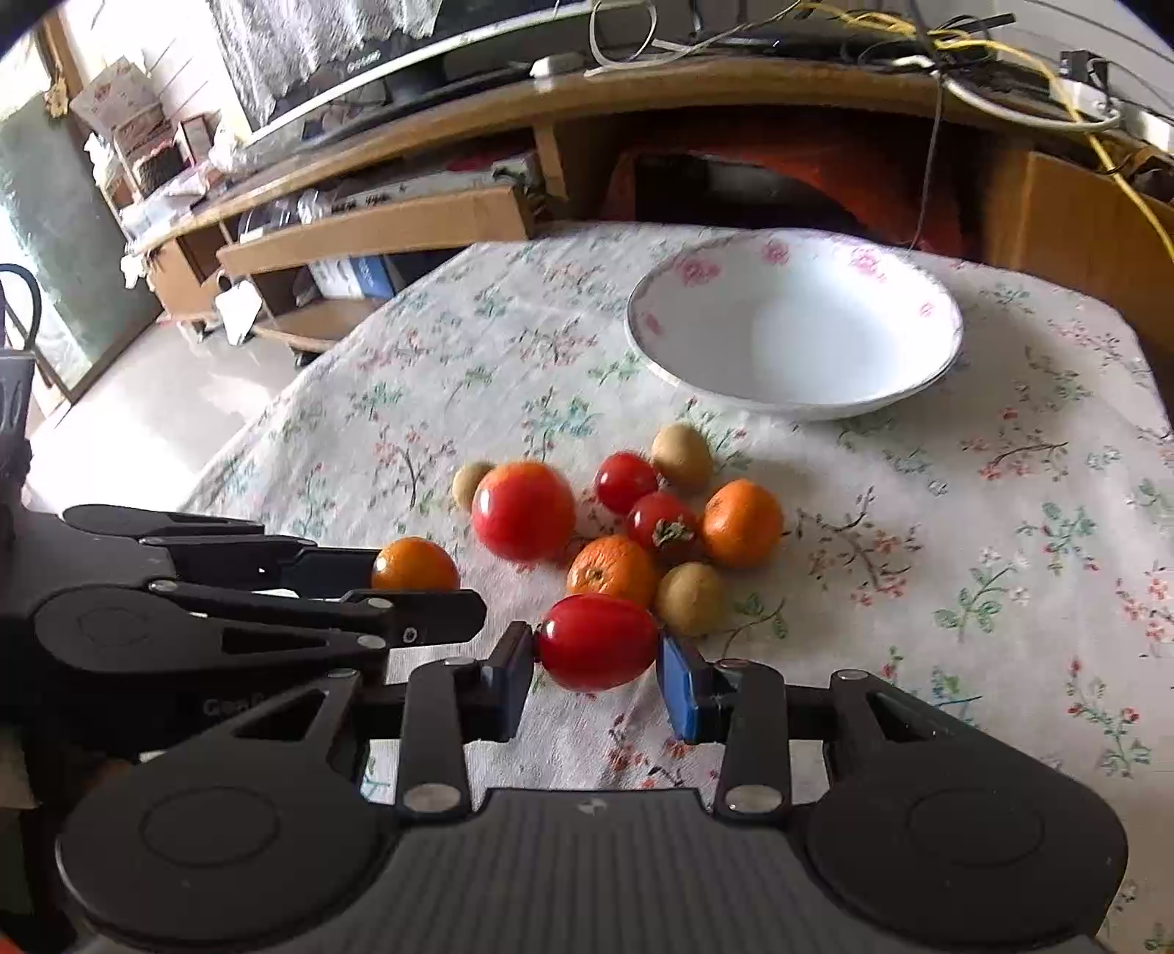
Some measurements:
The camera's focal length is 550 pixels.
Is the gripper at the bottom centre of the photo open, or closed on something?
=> It is closed on a shiny red oblong fruit.
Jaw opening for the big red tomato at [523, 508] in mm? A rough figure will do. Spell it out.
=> Forty-two millimetres.
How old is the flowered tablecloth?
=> Can't tell from the photo
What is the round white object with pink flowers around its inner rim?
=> A bowl
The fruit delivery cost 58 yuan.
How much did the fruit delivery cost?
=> The fruit delivery cost 58 yuan.
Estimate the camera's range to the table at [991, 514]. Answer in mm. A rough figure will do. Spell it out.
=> One hundred eighty-five millimetres.
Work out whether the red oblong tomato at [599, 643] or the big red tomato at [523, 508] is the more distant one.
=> The big red tomato.
